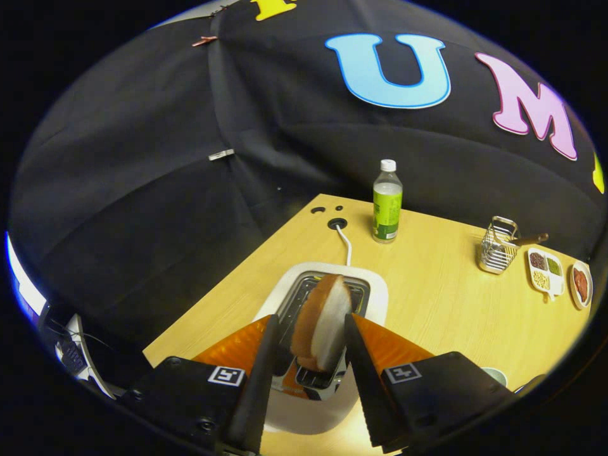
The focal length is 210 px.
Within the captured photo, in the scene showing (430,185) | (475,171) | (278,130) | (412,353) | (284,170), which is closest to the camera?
(412,353)

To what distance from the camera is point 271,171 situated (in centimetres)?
78.5

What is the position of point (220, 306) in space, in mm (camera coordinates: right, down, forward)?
(-173, 183, 374)

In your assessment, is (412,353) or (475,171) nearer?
(412,353)

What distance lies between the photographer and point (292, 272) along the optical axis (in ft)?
0.744

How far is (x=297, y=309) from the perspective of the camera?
0.617 ft

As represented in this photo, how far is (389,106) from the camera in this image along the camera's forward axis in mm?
421

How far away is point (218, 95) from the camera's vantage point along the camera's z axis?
0.612 meters

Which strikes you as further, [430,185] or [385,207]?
[430,185]

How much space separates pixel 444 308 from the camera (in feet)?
0.896

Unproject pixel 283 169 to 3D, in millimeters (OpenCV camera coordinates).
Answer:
(-79, -254, 754)

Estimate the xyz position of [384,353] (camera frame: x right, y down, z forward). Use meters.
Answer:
(0.041, 0.074, 0.082)

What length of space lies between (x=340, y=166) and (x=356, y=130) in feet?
0.503

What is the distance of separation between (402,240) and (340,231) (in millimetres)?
159

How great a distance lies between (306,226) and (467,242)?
0.436 m

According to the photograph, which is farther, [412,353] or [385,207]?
[385,207]

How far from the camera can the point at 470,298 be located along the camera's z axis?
0.267 metres

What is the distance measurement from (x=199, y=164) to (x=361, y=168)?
57.9 cm

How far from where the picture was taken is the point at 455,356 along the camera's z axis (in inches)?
2.23

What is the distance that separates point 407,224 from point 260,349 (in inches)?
20.28

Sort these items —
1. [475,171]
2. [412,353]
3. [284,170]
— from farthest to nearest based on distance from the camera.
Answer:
[284,170]
[475,171]
[412,353]

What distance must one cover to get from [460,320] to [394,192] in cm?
31.3

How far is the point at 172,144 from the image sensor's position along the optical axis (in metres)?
0.580
